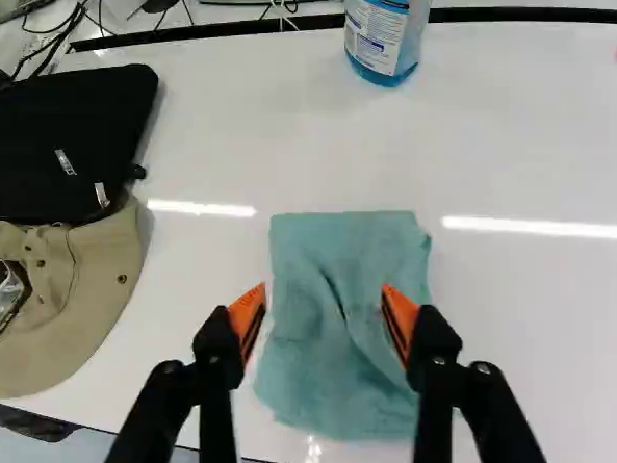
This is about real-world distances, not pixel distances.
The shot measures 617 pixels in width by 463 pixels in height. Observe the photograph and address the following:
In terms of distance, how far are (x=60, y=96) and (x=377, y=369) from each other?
570 millimetres

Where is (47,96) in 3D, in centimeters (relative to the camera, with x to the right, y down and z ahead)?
(-39.9, -20.6, 39.3)

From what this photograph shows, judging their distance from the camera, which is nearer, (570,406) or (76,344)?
(570,406)

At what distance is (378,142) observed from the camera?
1.091ft

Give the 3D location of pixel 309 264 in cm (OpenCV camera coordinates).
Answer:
(0.1, 3.5, 25.6)

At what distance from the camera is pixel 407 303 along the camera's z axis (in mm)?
153

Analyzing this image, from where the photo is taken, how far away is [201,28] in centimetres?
45.8

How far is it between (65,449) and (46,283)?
101.5cm

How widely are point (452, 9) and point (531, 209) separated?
35.1cm

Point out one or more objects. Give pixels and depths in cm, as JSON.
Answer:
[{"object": "towel", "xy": [341, 383], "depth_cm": 21.9}, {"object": "tan hat", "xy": [92, 289], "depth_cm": 30.7}, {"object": "black case", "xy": [60, 139], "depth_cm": 35.0}]

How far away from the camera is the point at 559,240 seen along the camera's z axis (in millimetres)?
255

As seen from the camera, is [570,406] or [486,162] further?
[486,162]

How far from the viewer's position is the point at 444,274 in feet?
0.856

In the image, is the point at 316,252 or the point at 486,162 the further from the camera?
the point at 486,162

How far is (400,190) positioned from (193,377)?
278 mm

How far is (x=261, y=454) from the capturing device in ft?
0.737

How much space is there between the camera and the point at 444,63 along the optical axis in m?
0.363

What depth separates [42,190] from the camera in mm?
321
